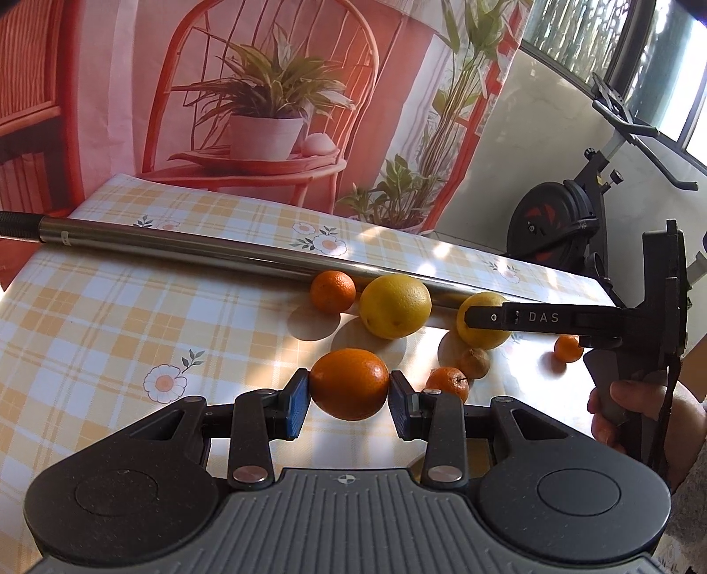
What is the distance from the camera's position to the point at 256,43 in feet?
1.23

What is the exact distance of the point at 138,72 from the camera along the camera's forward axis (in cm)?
30.3

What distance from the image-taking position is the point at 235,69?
38.9 centimetres

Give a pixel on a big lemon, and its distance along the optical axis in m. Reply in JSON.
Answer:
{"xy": [395, 305], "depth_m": 0.254}

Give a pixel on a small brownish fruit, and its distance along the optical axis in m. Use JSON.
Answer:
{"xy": [473, 363], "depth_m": 0.266}

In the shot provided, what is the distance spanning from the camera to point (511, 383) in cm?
28.5

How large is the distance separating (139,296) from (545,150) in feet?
5.31

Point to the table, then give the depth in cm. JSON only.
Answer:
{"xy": [97, 318], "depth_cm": 20.8}

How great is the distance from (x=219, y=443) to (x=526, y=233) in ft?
4.64

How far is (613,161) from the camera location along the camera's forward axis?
87.2 cm

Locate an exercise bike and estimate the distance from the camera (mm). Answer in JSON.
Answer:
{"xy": [565, 216], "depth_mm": 1042}

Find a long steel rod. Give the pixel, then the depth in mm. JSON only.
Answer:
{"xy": [229, 254], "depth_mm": 274}

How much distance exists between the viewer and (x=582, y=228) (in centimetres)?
94.8

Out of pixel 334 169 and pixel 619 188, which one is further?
pixel 619 188

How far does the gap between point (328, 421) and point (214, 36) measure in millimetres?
499

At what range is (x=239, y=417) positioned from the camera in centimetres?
8.5

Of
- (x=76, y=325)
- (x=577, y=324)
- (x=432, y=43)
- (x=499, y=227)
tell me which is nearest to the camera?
(x=577, y=324)

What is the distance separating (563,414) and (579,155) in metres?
1.52

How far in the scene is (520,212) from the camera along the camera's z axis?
131.1 centimetres

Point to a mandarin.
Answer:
(448, 383)

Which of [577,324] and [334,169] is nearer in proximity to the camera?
[577,324]

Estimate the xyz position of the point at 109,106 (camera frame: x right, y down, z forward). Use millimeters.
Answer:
(-328, -266, 308)

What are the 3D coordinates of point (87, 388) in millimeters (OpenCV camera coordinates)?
(-177, 61, 168)
